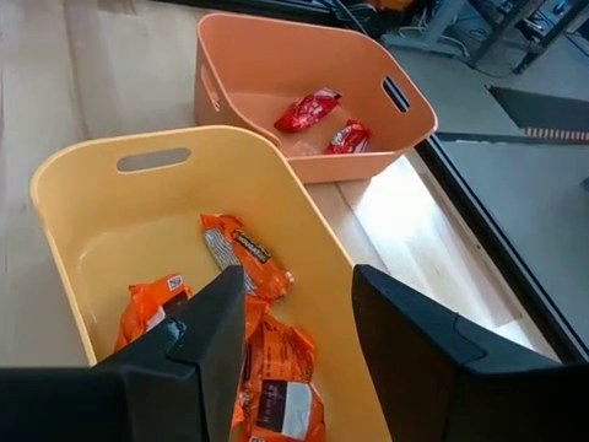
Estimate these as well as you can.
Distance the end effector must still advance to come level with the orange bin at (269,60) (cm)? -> About 32.4 cm.
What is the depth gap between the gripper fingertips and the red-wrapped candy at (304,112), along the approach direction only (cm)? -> Roughly 31.0 cm.
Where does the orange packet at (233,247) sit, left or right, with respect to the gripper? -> Looks like left.
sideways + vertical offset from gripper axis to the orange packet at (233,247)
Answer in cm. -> You'd move 3.7 cm to the left and 5.9 cm down.
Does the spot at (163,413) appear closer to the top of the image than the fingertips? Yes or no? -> No.
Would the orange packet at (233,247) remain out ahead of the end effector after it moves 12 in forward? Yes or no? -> no
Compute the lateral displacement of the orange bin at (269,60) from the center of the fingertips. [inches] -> Should be 0.5 in to the left.
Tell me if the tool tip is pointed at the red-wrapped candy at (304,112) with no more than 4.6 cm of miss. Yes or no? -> yes
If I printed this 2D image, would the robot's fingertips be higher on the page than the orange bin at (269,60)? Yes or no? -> No.
